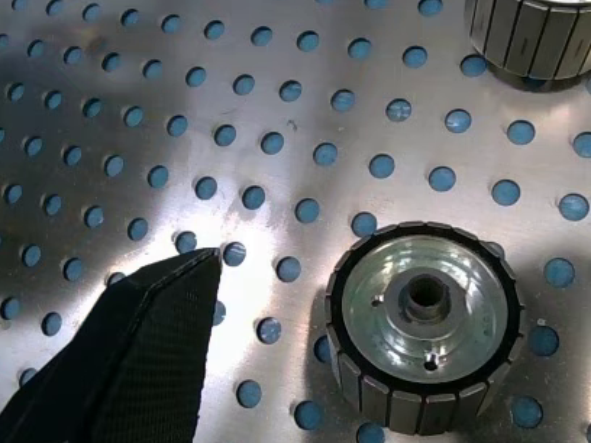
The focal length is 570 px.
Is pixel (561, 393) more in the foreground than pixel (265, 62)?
Yes.

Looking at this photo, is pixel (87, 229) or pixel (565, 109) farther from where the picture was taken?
Pixel (87, 229).

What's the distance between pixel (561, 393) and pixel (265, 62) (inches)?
4.2 inches.

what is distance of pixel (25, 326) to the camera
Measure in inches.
6.0 inches.

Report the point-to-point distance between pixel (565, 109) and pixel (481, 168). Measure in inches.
0.9 inches.

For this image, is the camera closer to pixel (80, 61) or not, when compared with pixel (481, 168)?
No.

